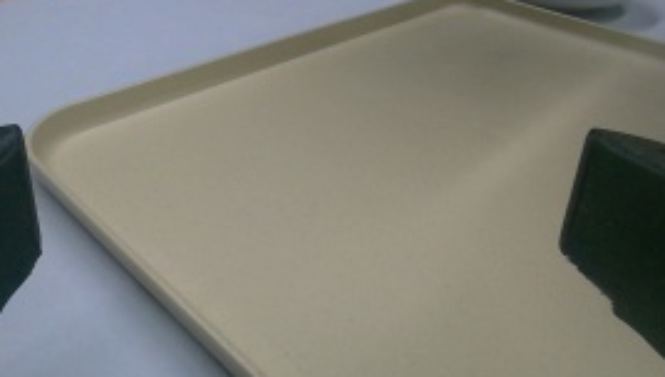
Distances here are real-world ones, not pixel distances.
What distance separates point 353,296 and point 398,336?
1.9 centimetres

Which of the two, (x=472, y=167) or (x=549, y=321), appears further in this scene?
(x=472, y=167)

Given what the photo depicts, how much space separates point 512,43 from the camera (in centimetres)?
39.3

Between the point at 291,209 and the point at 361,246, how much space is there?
0.102ft

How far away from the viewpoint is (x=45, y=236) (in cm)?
18.0

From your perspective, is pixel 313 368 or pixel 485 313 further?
pixel 485 313

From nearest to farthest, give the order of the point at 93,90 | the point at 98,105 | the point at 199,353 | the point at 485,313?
the point at 199,353 → the point at 485,313 → the point at 98,105 → the point at 93,90

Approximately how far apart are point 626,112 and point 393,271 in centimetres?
20.6

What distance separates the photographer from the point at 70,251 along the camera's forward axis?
0.576 feet

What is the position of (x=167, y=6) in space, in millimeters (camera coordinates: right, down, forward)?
(-124, -137, 389)

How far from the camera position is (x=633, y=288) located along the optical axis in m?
0.075

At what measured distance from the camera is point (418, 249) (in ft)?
0.660

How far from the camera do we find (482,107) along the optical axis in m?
0.304

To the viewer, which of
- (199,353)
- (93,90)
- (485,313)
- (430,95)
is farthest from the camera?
(430,95)

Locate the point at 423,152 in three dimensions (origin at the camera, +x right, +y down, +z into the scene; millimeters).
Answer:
(41, -17, 257)

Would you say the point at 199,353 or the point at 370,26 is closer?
the point at 199,353

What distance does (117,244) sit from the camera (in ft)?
0.537

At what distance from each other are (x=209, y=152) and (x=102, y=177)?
0.047 meters

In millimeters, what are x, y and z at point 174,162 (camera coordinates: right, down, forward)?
(-67, -11, 224)

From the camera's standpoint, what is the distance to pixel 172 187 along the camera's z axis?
0.210m

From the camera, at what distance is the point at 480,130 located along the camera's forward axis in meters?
0.282

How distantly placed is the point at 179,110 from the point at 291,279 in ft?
0.400

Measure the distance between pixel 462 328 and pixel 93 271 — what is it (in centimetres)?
11.9
